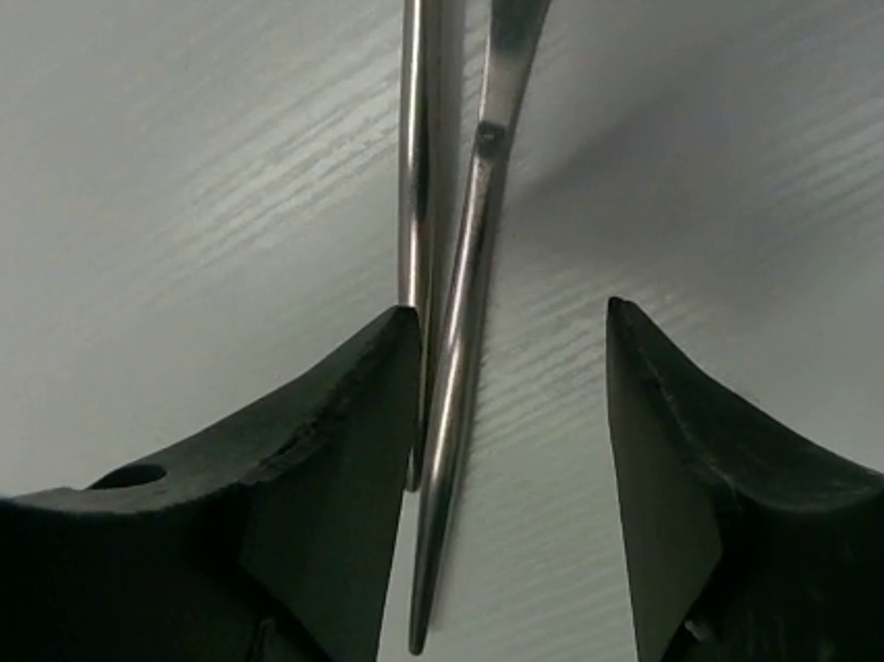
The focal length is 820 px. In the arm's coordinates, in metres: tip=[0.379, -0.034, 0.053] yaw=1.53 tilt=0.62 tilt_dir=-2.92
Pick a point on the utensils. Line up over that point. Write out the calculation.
Utensils: at (519, 25)
Spot straight below the gripper: (539, 271)
Gap right in the image ≈ -0.002 m
Gap up in the image ≈ 0.052 m
Image right, in the arm's axes = (cos(yaw), sin(yaw)) = (cos(1.53), sin(1.53)) = (0.041, 0.999)
Image up, in the arm's axes = (-sin(yaw), cos(yaw)) = (-0.999, 0.041)
Move = gap right × image right + gap up × image up = -0.002 × (0.041, 0.999) + 0.052 × (-0.999, 0.041) = (-0.052, 0.000) m
Goal = tip + move = (0.379, -0.034) + (-0.052, 0.000) = (0.327, -0.034) m
Length of the move = √((-0.052)² + 0.000²) = 0.052 m
Lined up to begin with (within 0.02 m)? 0.052 ≥ 0.02, so no
